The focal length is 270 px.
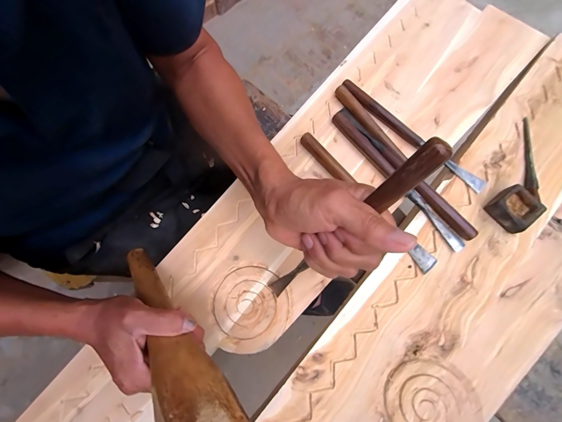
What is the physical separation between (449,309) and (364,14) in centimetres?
138.3

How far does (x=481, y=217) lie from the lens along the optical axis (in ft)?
1.245

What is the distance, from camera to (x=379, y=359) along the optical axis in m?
0.330

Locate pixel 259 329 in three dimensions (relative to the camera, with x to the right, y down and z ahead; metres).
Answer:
(-0.027, 0.151, 0.346)

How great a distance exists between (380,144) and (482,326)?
0.889 feet

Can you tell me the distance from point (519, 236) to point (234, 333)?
39.9 centimetres

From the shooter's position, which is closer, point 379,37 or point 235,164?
point 235,164

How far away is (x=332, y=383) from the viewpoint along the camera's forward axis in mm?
323

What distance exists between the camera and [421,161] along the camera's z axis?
17.7cm

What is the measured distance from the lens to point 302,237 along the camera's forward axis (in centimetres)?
25.3

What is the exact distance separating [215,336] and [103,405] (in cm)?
15.0

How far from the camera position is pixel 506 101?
0.433 m

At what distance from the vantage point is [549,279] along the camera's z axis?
1.150 feet

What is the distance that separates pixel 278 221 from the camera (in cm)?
25.0

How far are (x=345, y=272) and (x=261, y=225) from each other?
0.163 m

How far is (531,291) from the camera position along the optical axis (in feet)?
1.136

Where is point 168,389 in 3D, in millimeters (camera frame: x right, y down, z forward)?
(-95, 150, 229)

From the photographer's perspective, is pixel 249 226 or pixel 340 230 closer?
pixel 340 230

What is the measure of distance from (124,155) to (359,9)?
140.4 centimetres

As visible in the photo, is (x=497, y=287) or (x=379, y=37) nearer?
(x=497, y=287)

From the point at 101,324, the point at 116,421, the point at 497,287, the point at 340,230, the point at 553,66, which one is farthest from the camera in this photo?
the point at 553,66

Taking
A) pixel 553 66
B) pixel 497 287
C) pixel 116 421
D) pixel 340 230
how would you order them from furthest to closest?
pixel 553 66
pixel 497 287
pixel 116 421
pixel 340 230

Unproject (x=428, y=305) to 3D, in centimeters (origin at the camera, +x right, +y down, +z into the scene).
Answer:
(18.9, 12.0, 34.6)
